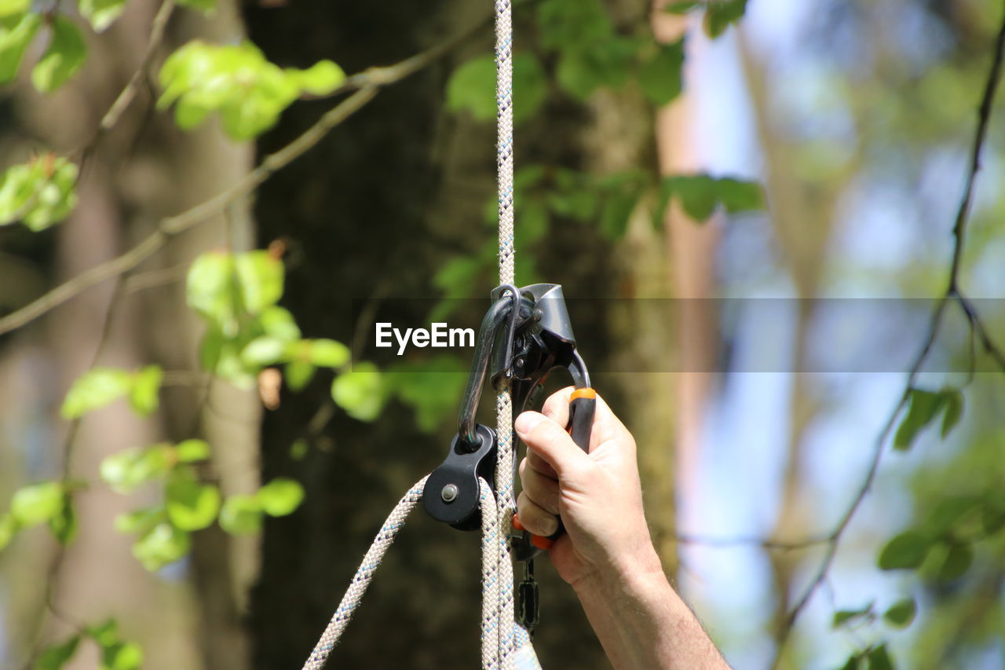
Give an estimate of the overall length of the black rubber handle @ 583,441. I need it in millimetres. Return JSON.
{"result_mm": 122}
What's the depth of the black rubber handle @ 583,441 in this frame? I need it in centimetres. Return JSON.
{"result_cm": 84.5}
